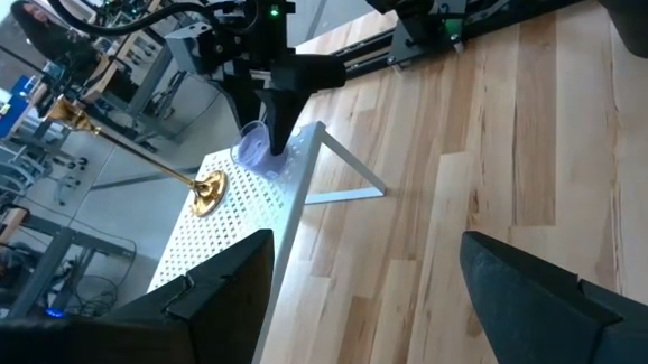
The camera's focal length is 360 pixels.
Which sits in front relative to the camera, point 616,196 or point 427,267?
Point 616,196.
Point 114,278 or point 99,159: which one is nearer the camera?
Point 114,278.
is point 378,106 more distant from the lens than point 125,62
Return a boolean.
False
